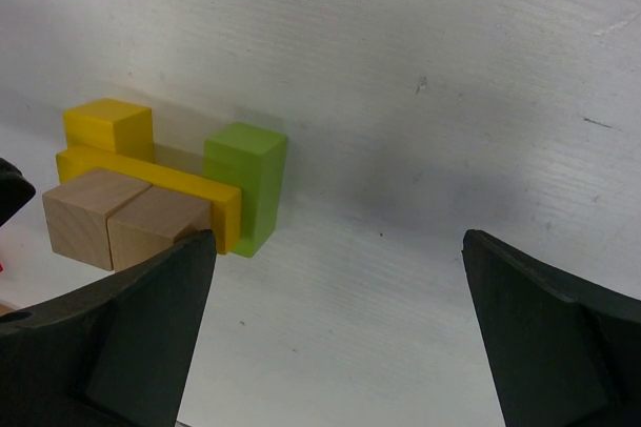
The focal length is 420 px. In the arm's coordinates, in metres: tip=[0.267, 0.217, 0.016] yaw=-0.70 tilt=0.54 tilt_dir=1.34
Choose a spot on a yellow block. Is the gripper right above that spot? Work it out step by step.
Yellow block: pixel (116, 126)
Going straight down, the gripper lands at: (360, 196)
Gap right in the image: about -0.095 m
Gap up in the image: about 0.031 m
Image right, in the arm's axes = (cos(yaw), sin(yaw)) = (cos(-0.70), sin(-0.70)) = (0.765, -0.644)
Image up, in the arm's axes = (-sin(yaw), cos(yaw)) = (0.644, 0.765)
Move = gap right * image right + gap up * image up = -0.095 * (0.765, -0.644) + 0.031 * (0.644, 0.765) = (-0.053, 0.085) m
Goal = tip + move = (0.267, 0.217) + (-0.053, 0.085) = (0.214, 0.302) m
Distance to move = sqrt((-0.053)^2 + 0.085^2) = 0.100 m
Lined up (within 0.02 m)? 0.100 >= 0.02, so no
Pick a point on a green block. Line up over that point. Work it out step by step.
Green block: pixel (244, 156)
Going straight down, the gripper lands at: (360, 196)
Gap right in the image: about -0.039 m
Gap up in the image: about 0.023 m
Image right, in the arm's axes = (cos(yaw), sin(yaw)) = (cos(-0.70), sin(-0.70)) = (0.765, -0.644)
Image up, in the arm's axes = (-sin(yaw), cos(yaw)) = (0.644, 0.765)
Move = gap right * image right + gap up * image up = -0.039 * (0.765, -0.644) + 0.023 * (0.644, 0.765) = (-0.015, 0.043) m
Goal = tip + move = (0.267, 0.217) + (-0.015, 0.043) = (0.252, 0.260) m
Distance to move = sqrt((-0.015)^2 + 0.043^2) = 0.046 m
Lined up already (within 0.02 m)? 0.046 >= 0.02, so no
